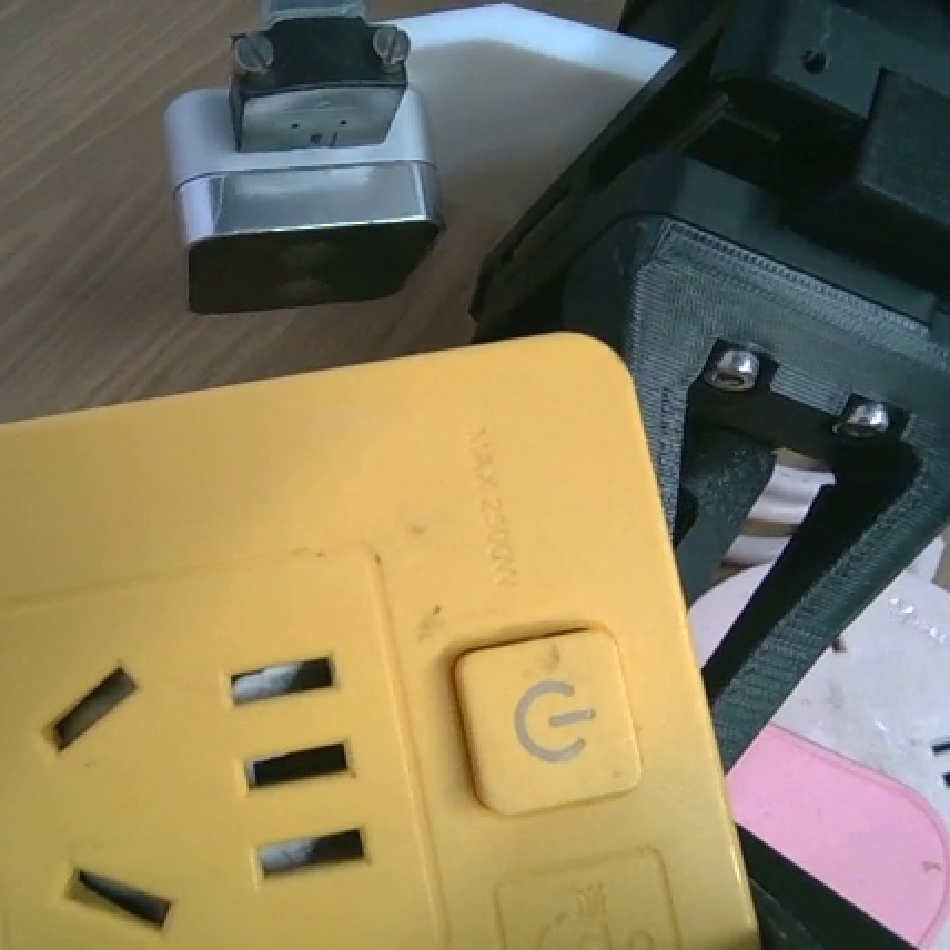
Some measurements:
[request] To push the yellow plug off the nearer of the photo's left and right edges, which side of it do I poke, right or left?
[reply] right
[request] If the yellow plug were shoved sideways into the small button at 544,700, which side of the yellow plug would take the hit, left or right, as the camera sees it?
[reply] right
